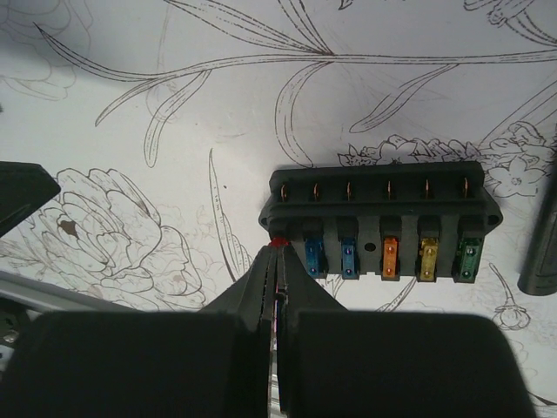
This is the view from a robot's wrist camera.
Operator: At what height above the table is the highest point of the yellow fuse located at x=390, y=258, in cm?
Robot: 3.5 cm
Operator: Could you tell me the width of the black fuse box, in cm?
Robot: 4.9 cm
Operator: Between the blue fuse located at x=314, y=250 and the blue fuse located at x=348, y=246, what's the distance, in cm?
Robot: 1.5 cm
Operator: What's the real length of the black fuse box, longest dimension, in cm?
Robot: 10.7 cm
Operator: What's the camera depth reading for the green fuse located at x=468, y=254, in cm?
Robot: 13.8 cm
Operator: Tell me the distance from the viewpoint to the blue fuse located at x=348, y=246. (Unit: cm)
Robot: 14.6 cm
